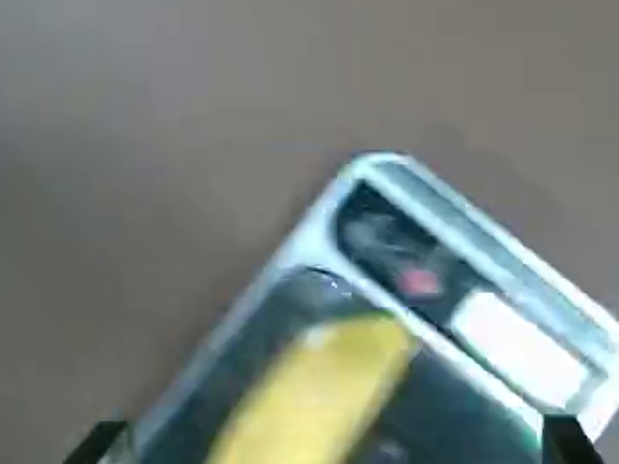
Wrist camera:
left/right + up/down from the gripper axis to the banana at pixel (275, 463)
Left: 3.4 centimeters, then down: 6.9 centimeters
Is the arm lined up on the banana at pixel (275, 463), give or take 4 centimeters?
No
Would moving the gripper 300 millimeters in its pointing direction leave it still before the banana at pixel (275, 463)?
No
